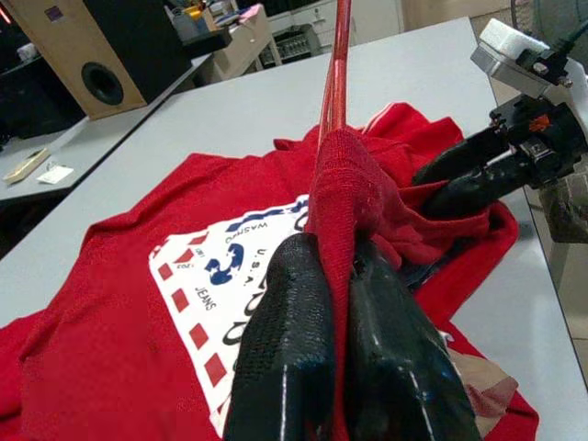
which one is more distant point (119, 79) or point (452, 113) point (119, 79)
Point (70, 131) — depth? 101 cm from the camera.
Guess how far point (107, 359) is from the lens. Point (107, 359) sits about 30 cm away.
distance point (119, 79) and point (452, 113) That's roughly 80 cm.
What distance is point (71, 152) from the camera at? 87 cm, roughly.
